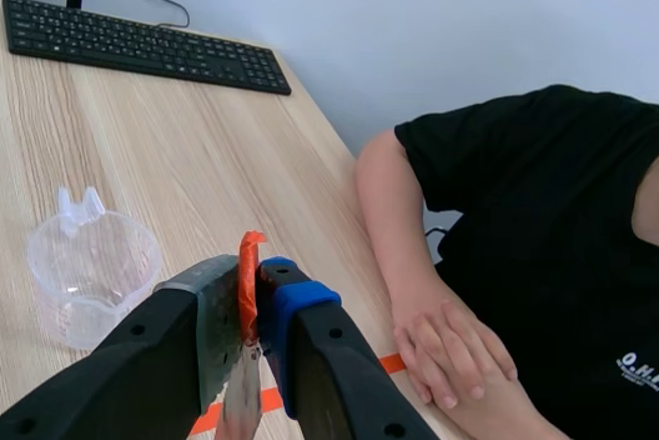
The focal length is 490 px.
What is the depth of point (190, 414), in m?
0.10
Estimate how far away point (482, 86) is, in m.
0.82
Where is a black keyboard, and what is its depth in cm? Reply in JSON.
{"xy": [45, 30], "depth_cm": 63.6}
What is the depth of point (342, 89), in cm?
90.5
